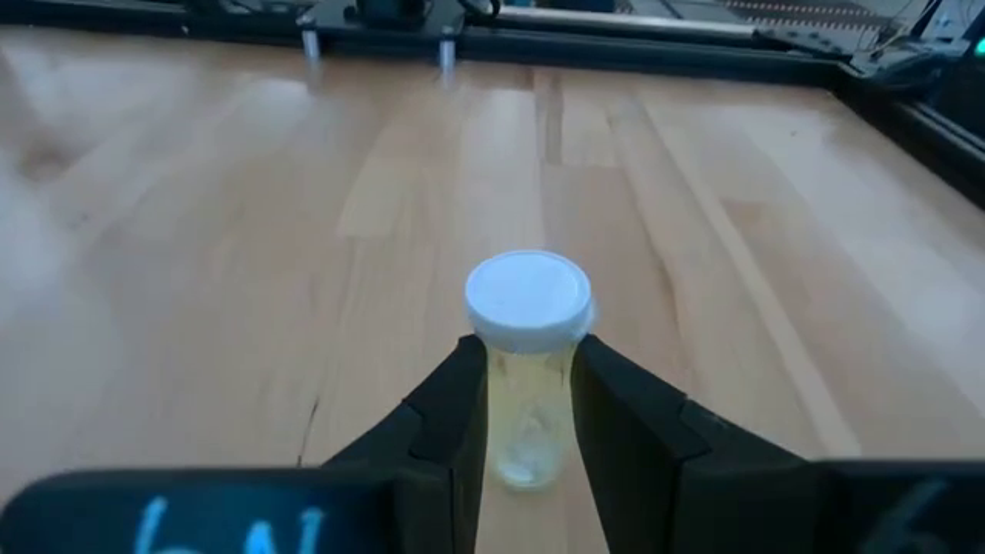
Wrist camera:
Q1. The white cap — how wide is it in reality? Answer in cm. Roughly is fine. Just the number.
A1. 3

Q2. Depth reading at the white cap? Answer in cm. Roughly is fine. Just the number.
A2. 11

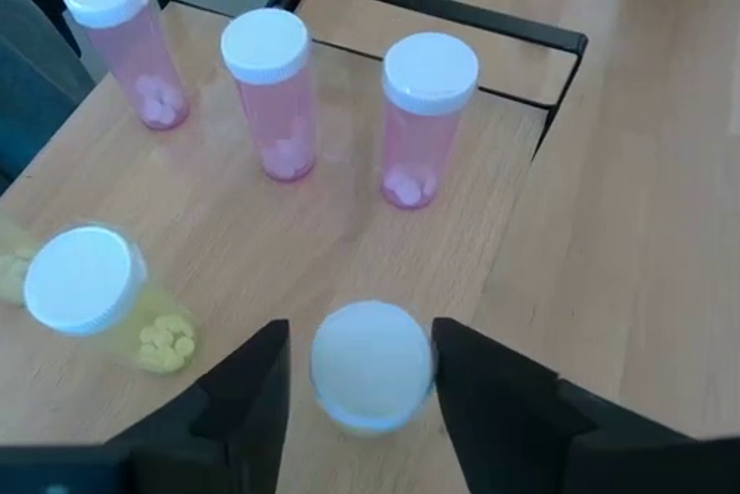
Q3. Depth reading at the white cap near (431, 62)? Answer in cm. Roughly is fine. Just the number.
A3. 14

